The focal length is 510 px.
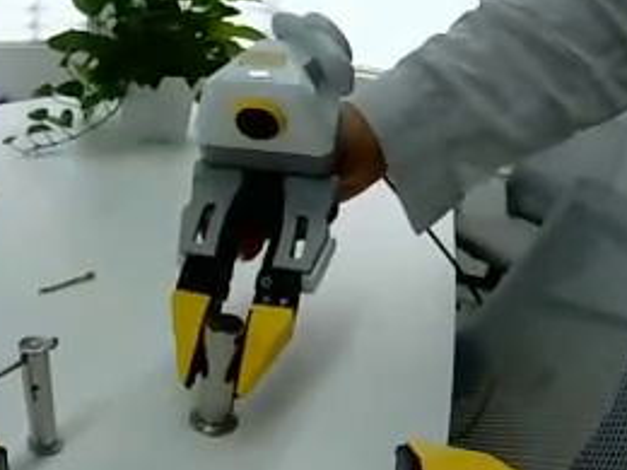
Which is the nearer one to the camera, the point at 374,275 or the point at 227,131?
the point at 227,131

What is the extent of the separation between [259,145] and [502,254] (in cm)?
134.1

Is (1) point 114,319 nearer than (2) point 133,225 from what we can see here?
Yes

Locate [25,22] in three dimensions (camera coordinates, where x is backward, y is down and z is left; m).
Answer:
(-2.871, -1.495, 1.916)

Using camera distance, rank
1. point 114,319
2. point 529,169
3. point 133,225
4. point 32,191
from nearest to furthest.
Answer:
point 114,319, point 133,225, point 32,191, point 529,169

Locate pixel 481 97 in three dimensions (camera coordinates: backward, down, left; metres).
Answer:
(-0.318, -0.088, -0.115)

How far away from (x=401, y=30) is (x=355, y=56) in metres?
0.26

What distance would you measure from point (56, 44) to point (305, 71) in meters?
0.75

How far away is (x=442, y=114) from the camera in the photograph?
12.90 inches

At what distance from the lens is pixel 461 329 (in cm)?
41.4

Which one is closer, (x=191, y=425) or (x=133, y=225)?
(x=191, y=425)

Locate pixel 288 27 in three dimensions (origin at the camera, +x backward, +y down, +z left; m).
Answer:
(-0.259, -0.111, 0.010)

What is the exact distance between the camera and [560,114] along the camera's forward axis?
313mm

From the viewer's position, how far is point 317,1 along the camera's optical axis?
234.0 cm

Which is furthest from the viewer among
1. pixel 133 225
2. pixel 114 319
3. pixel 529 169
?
pixel 529 169

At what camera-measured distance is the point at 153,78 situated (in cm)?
81.8

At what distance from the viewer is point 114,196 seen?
1.913 ft

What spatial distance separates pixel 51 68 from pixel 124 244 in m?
3.03

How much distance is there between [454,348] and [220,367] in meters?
0.21

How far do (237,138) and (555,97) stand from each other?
0.703 feet

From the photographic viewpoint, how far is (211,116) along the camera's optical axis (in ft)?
0.83

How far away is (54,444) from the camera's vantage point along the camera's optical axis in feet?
0.68

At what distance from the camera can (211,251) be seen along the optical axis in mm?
265
